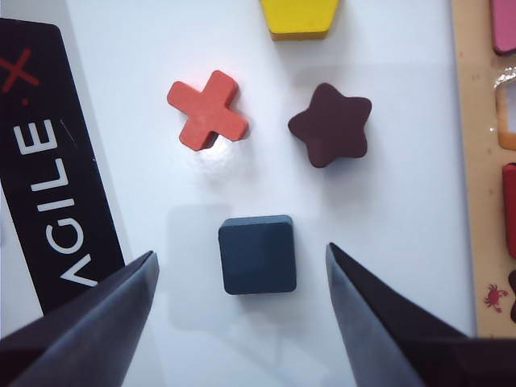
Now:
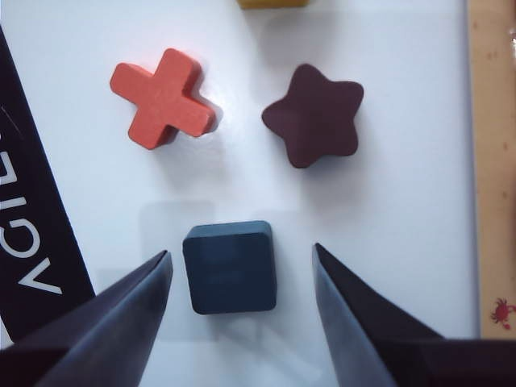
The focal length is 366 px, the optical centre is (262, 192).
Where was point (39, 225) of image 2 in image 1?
[84, 224]
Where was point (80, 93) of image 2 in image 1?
[138, 106]
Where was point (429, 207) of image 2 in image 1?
[428, 204]
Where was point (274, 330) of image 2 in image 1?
[293, 315]
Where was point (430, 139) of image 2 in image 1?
[427, 146]
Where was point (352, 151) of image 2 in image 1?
[362, 153]
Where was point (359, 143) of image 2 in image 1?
[368, 147]
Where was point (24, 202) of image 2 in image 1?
[72, 203]
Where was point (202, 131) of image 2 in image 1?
[239, 136]
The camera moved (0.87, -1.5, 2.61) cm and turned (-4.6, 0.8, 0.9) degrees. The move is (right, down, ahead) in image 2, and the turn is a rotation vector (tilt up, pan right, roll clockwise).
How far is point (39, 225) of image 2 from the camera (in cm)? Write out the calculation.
In image 1: (84, 224)
Lens distortion: small
With the camera's turn undone = (84, 224) rotated by (4.6, -0.8, -0.9) degrees = (79, 197)
Disparity in x = 79 - 39 = 40 px
Pixels from centre = 79 - 262 = -183 px
Depth = (focal length · move right - pixels from centre · move ahead) / disparity = (366 · 0.87 - (-183) · 2.61) / 40 = (318.42 - (-477.63)) / 40 = 796.05 / 40 = 19.9 cm
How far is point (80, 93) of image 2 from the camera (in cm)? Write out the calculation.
In image 1: (138, 106)
Lens distortion: small
With the camera's turn undone = (138, 106) rotated by (4.6, -0.8, -0.9) degrees = (128, 76)
Disparity in x = 128 - 80 = 48 px
Pixels from centre = 128 - 262 = -134 px
Depth = (focal length · move right - pixels from centre · move ahead) / disparity = (366 · 0.87 - (-134) · 2.61) / 48 = (318.42 - (-349.74)) / 48 = 668.16 / 48 = 13.9 cm
